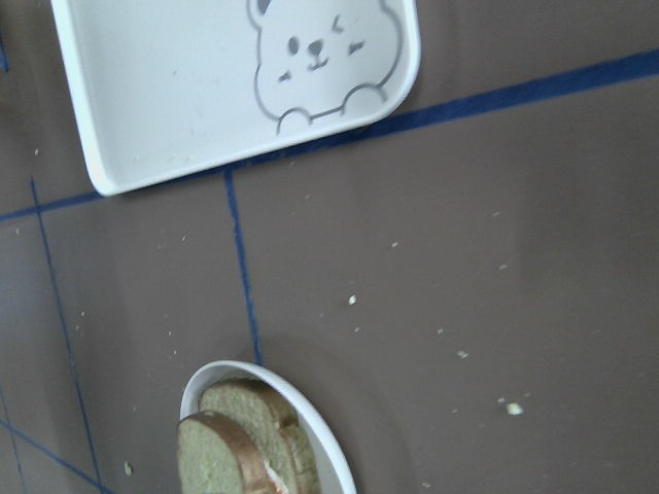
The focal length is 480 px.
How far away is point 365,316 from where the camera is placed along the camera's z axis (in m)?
0.311

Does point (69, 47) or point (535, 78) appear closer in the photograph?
point (535, 78)

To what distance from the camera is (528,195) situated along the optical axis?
0.758 feet

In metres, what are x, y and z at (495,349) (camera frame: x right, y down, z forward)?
(0.089, 0.056, 0.257)

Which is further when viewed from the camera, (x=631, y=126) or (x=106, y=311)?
(x=106, y=311)

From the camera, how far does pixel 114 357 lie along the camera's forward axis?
568mm

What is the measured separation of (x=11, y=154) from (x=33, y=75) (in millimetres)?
149

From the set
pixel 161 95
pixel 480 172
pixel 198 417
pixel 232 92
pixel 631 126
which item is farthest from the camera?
pixel 161 95

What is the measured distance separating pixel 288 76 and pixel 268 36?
3.2cm

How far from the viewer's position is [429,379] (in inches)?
11.36

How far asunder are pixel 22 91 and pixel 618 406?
694 mm

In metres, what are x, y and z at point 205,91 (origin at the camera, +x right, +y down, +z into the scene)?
(-0.096, -0.119, 0.367)

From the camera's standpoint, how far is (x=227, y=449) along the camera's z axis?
0.353m

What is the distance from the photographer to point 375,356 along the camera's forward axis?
312 millimetres

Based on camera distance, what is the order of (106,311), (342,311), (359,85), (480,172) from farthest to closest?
(106,311) > (342,311) > (359,85) > (480,172)

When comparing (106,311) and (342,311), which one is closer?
(342,311)

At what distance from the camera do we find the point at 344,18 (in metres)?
0.274

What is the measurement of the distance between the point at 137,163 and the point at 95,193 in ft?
0.353

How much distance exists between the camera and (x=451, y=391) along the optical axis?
28.1 centimetres

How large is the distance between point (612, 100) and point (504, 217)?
0.069 meters

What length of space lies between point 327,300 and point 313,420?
0.083 meters

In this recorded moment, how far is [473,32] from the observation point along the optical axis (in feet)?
0.764

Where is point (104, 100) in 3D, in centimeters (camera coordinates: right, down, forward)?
(-22.1, -14.2, 46.5)
